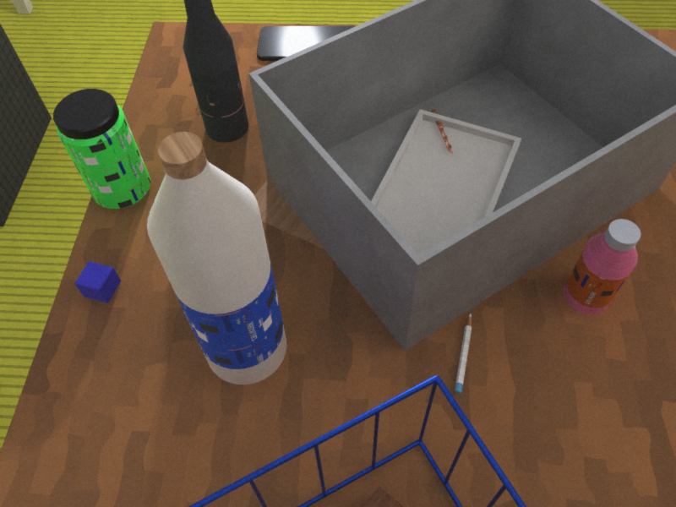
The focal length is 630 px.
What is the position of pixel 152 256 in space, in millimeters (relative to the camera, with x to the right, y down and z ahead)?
(-223, 4, 756)

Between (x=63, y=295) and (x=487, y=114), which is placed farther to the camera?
(x=487, y=114)

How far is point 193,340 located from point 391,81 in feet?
1.354

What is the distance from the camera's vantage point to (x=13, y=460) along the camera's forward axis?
623 millimetres

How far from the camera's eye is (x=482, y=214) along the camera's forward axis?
30.39 inches

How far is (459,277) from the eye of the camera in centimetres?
61.5

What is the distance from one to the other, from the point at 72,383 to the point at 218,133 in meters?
0.369

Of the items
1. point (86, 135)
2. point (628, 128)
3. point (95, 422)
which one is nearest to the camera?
point (95, 422)

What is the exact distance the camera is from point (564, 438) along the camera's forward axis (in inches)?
24.46

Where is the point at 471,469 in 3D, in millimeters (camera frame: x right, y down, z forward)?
(129, 209, 607)

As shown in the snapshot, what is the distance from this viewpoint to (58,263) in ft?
5.631

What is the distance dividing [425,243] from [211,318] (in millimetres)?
306

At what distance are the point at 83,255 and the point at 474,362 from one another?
18.73 inches

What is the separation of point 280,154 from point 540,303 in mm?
340

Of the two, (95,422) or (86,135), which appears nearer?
(95,422)

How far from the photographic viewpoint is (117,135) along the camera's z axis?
0.711 meters

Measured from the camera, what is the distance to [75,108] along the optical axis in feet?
2.304

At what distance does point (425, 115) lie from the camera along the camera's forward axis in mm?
857

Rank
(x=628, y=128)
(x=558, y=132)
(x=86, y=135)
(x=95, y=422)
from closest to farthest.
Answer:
(x=95, y=422)
(x=86, y=135)
(x=628, y=128)
(x=558, y=132)

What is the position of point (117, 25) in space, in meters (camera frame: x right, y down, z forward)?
(-0.805, -0.833, 2.298)

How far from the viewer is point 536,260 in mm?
716

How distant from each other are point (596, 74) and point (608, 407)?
0.409 metres

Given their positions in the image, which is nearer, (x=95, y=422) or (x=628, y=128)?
(x=95, y=422)
